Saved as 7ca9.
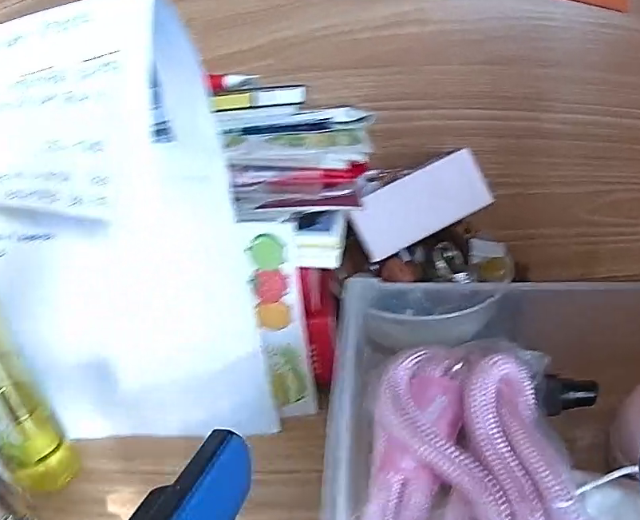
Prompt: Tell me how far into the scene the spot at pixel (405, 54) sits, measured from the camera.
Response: The spot at pixel (405, 54) appears at a camera distance of 28.3 centimeters.

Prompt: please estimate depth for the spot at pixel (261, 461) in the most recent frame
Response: From the lens, the spot at pixel (261, 461) in the most recent frame is about 23.5 centimeters away.

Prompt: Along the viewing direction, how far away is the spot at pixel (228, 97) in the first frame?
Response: From where the picture was taken, the spot at pixel (228, 97) in the first frame is about 24.8 centimeters away.

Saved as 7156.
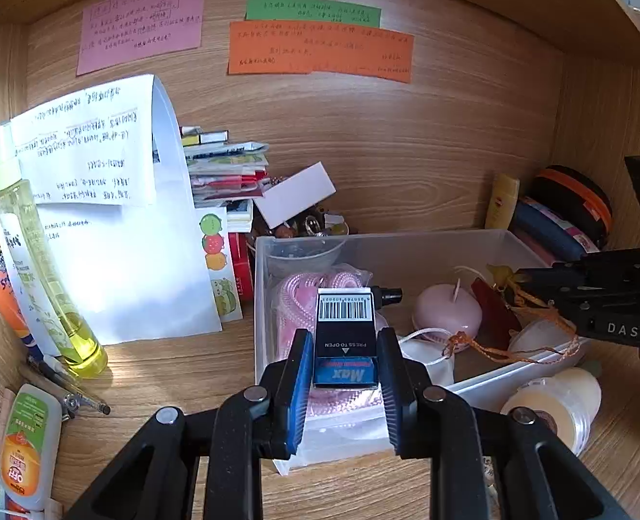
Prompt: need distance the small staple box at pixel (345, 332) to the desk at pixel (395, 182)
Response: Between the small staple box at pixel (345, 332) and the desk at pixel (395, 182), the distance is 29.7 centimeters.

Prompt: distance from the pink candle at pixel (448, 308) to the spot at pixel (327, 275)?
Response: The distance separating the pink candle at pixel (448, 308) and the spot at pixel (327, 275) is roughly 10.2 centimeters.

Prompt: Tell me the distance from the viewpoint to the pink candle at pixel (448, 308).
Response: The range from the camera to the pink candle at pixel (448, 308) is 22.1 centimeters.

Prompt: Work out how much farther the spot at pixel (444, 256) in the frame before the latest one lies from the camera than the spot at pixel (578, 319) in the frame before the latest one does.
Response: How much farther the spot at pixel (444, 256) in the frame before the latest one is than the spot at pixel (578, 319) in the frame before the latest one from the camera: 4.6 centimeters.

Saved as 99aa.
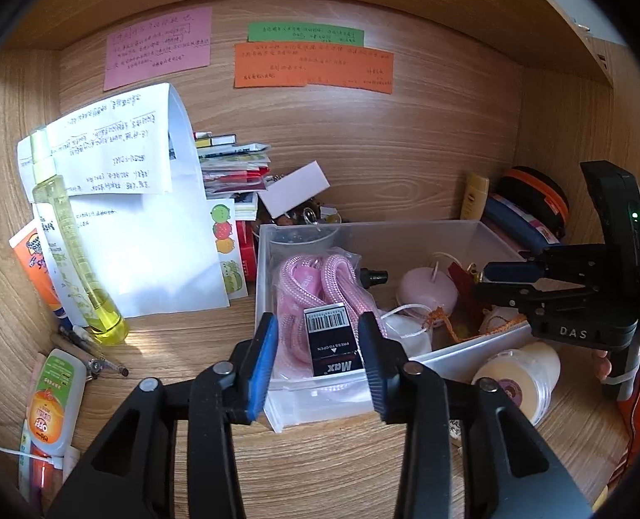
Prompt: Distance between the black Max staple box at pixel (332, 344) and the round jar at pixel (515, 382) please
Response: Taking depth into account, the black Max staple box at pixel (332, 344) and the round jar at pixel (515, 382) are 13.2 centimeters apart.

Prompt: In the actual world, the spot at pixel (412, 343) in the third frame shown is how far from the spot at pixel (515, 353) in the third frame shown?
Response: In the real scene, the spot at pixel (412, 343) in the third frame shown and the spot at pixel (515, 353) in the third frame shown are separated by 7.8 centimeters, point to point.

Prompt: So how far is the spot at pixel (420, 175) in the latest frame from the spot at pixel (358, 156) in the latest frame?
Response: A string stretched from the spot at pixel (420, 175) in the latest frame to the spot at pixel (358, 156) in the latest frame would measure 11.7 centimeters.

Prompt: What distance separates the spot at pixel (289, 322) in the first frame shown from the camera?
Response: From the lens, the spot at pixel (289, 322) in the first frame shown is about 23.7 centimeters away.

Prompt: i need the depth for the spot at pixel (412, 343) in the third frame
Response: The camera's distance to the spot at pixel (412, 343) in the third frame comes out to 16.4 centimeters.

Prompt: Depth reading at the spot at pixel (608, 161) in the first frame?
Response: The spot at pixel (608, 161) in the first frame sits 30.5 centimeters from the camera.

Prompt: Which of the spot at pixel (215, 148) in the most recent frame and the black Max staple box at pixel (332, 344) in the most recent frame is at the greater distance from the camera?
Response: Comparing the black Max staple box at pixel (332, 344) in the most recent frame and the spot at pixel (215, 148) in the most recent frame, the more distant object is the spot at pixel (215, 148) in the most recent frame.

